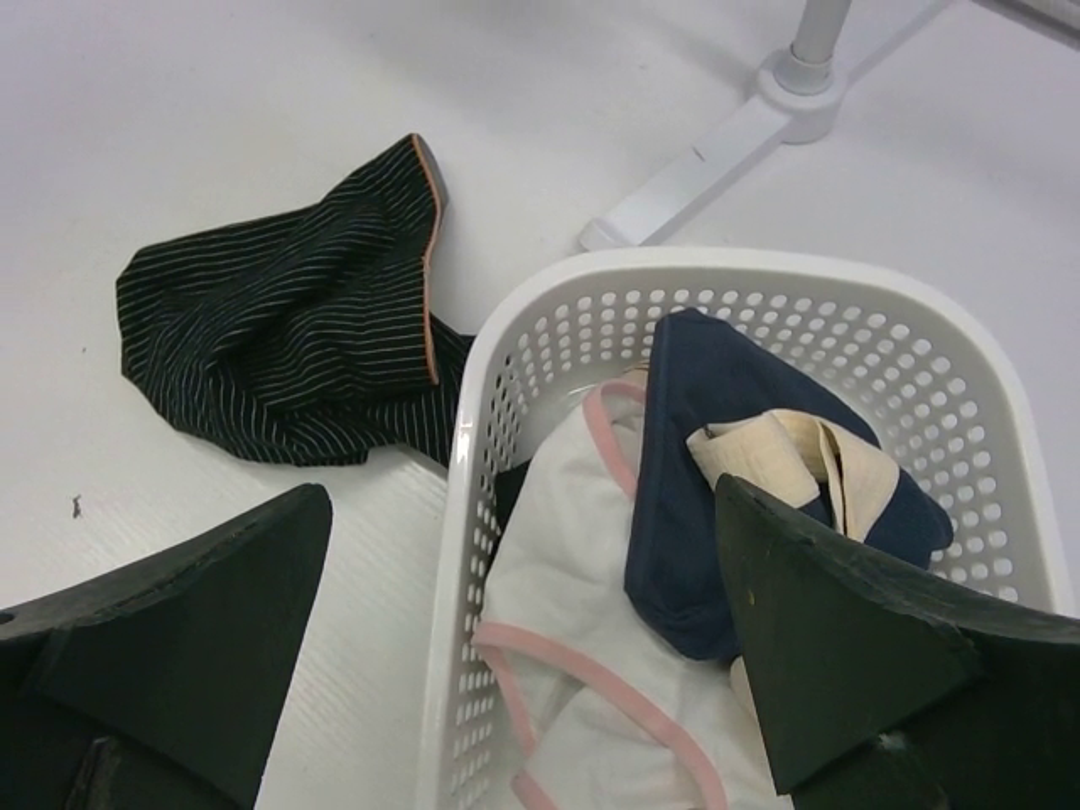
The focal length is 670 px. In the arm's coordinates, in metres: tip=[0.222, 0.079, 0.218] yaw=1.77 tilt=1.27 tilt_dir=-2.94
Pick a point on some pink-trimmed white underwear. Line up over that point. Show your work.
Pink-trimmed white underwear: at (574, 574)
Going straight down, the gripper lands at: (528, 572)
Offset right in the picture ≈ 0.016 m
Offset up in the picture ≈ -0.002 m
Picture right, in the arm's axes = (cos(yaw), sin(yaw)) = (cos(1.77), sin(1.77)) = (-0.198, 0.980)
Picture up, in the arm's axes = (-sin(yaw), cos(yaw)) = (-0.980, -0.198)
Move = offset right · picture right + offset up · picture up = 0.016 · (-0.198, 0.980) + (-0.002) · (-0.980, -0.198) = (-0.001, 0.016) m
New position = tip + move = (0.222, 0.079) + (-0.001, 0.016) = (0.221, 0.095) m
Length of the move = √((-0.001)² + 0.016²) = 0.016 m
Lined up already (within 0.02 m)? 0.016 < 0.02, so yes
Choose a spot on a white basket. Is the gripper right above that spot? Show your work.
White basket: at (490, 388)
Going straight down, the gripper lands at: (528, 572)
Offset right in the picture ≈ -0.017 m
Offset up in the picture ≈ 0.082 m
Picture right, in the arm's axes = (cos(yaw), sin(yaw)) = (cos(1.77), sin(1.77)) = (-0.198, 0.980)
Picture up, in the arm's axes = (-sin(yaw), cos(yaw)) = (-0.980, -0.198)
Move = offset right · picture right + offset up · picture up = -0.017 · (-0.198, 0.980) + 0.082 · (-0.980, -0.198) = (-0.077, -0.033) m
New position = tip + move = (0.222, 0.079) + (-0.077, -0.033) = (0.145, 0.046) m
Length of the move = √((-0.077)² + (-0.033)²) = 0.084 m
Lined up (within 0.02 m)? 0.084 ≥ 0.02, so no
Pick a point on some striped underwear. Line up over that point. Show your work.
Striped underwear: at (287, 338)
Going straight down, the gripper lands at: (528, 572)
Offset right in the picture ≈ -0.121 m
Offset up in the picture ≈ 0.122 m
Picture right, in the arm's axes = (cos(yaw), sin(yaw)) = (cos(1.77), sin(1.77)) = (-0.198, 0.980)
Picture up, in the arm's axes = (-sin(yaw), cos(yaw)) = (-0.980, -0.198)
Move = offset right · picture right + offset up · picture up = -0.121 · (-0.198, 0.980) + 0.122 · (-0.980, -0.198) = (-0.096, -0.143) m
New position = tip + move = (0.222, 0.079) + (-0.096, -0.143) = (0.126, -0.064) m
Length of the move = √((-0.096)² + (-0.143)²) = 0.172 m
Lined up already (within 0.02 m)? 0.172 ≥ 0.02, so no
